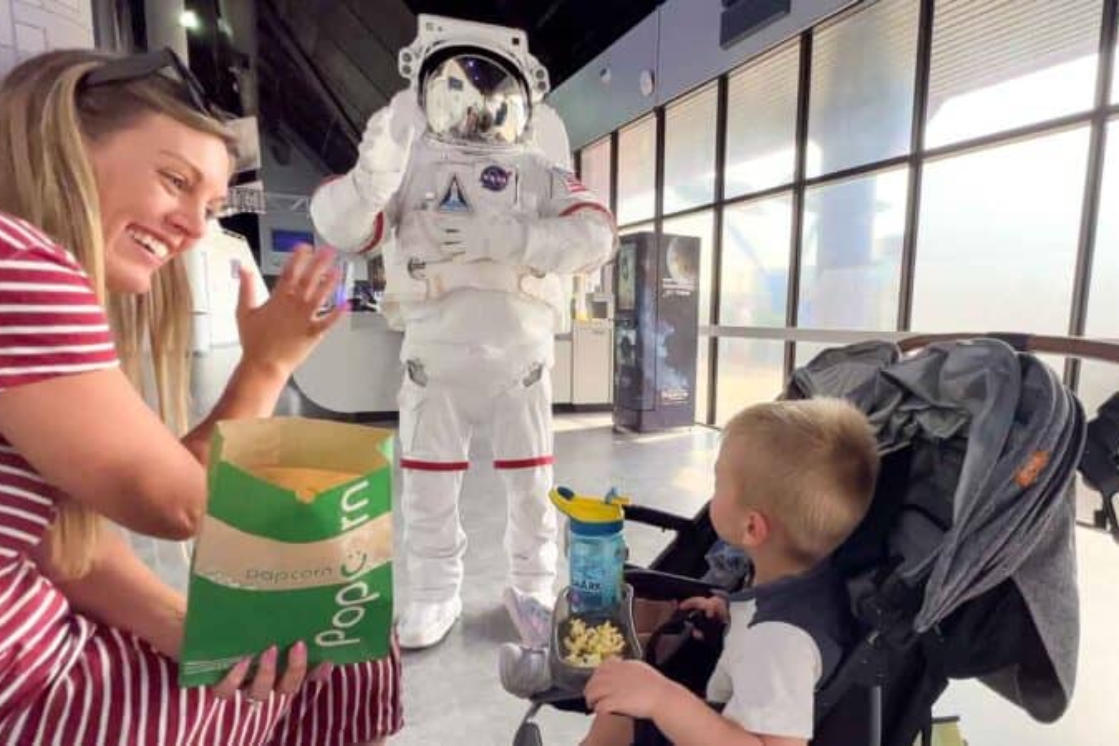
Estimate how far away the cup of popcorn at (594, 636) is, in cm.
97.1
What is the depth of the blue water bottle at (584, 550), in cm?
103.5
